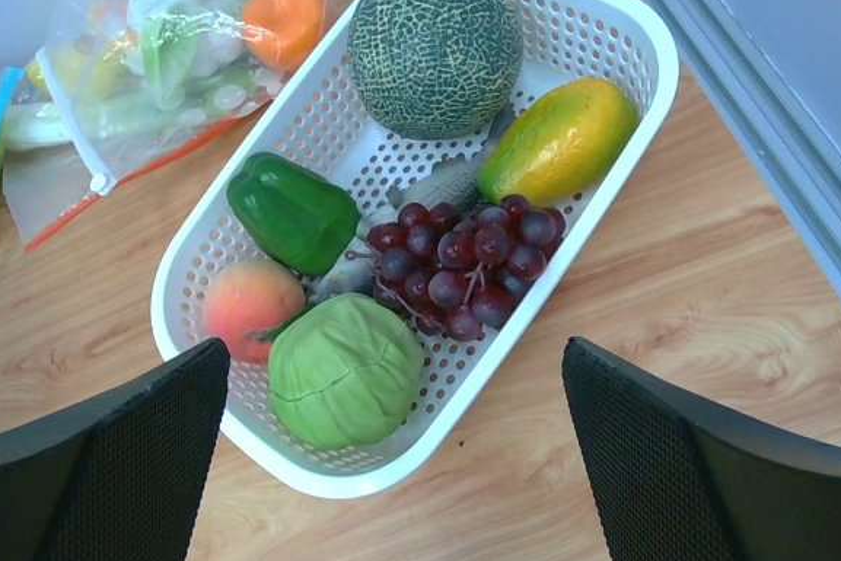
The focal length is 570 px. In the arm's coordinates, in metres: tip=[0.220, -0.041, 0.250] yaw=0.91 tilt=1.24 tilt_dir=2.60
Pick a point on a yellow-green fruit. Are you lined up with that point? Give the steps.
Yellow-green fruit: pixel (570, 136)
Going straight down, the gripper lands at: (523, 428)
Error right in the image ~ 0.051 m
Error up in the image ~ 0.165 m
Image right, in the arm's axes = (cos(yaw), sin(yaw)) = (cos(0.91), sin(0.91)) = (0.614, 0.790)
Image up, in the arm's axes = (-sin(yaw), cos(yaw)) = (-0.790, 0.614)
Move = error right * image right + error up * image up = 0.051 * (0.614, 0.790) + 0.165 * (-0.790, 0.614) = (-0.099, 0.142) m
Goal = tip + move = (0.220, -0.041) + (-0.099, 0.142) = (0.121, 0.101) m
Distance to move = sqrt((-0.099)**2 + 0.142**2) = 0.173 m
Lined up (within 0.02 m)? 0.173 >= 0.02, so no
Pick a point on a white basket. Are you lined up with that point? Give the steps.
White basket: pixel (586, 26)
Going straight down, the gripper lands at: (523, 428)
Error right in the image ~ 0.070 m
Error up in the image ~ 0.247 m
Image right, in the arm's axes = (cos(yaw), sin(yaw)) = (cos(0.91), sin(0.91)) = (0.614, 0.790)
Image up, in the arm's axes = (-sin(yaw), cos(yaw)) = (-0.790, 0.614)
Move = error right * image right + error up * image up = 0.070 * (0.614, 0.790) + 0.247 * (-0.790, 0.614) = (-0.152, 0.207) m
Goal = tip + move = (0.220, -0.041) + (-0.152, 0.207) = (0.068, 0.166) m
Distance to move = sqrt((-0.152)**2 + 0.207**2) = 0.257 m
Lined up (within 0.02 m)? 0.257 >= 0.02, so no
